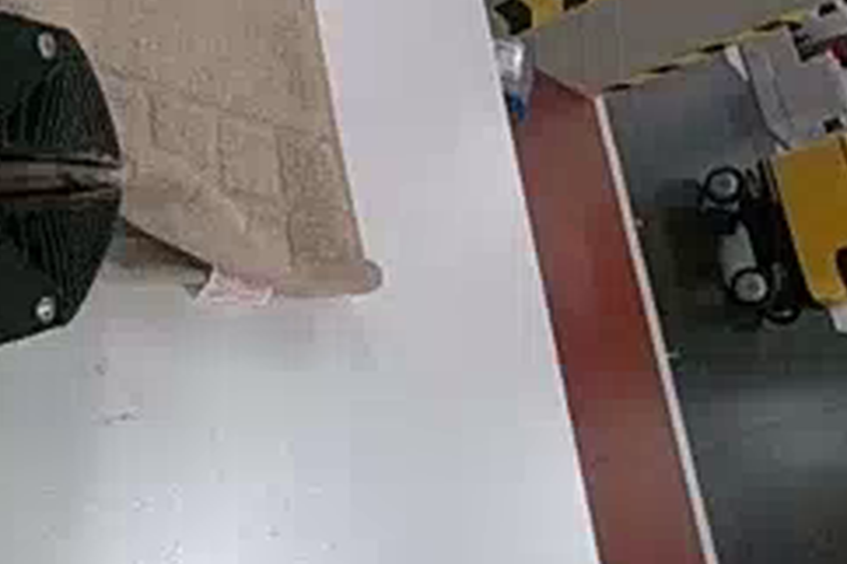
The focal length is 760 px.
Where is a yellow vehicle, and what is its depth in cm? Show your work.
Pixel: (813, 232)
Edges: (784, 157), (828, 301)
Span in the image = √((828 - 784)² + (301 - 157)²) = 151 px
Physical span ≈ 70.0 cm
Depth = focal length · physical span / span in the image = 760 · 70.0 / 151 = 352.3 cm
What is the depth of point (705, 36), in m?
2.566
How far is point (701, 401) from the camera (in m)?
2.978
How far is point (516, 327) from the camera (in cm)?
39.8
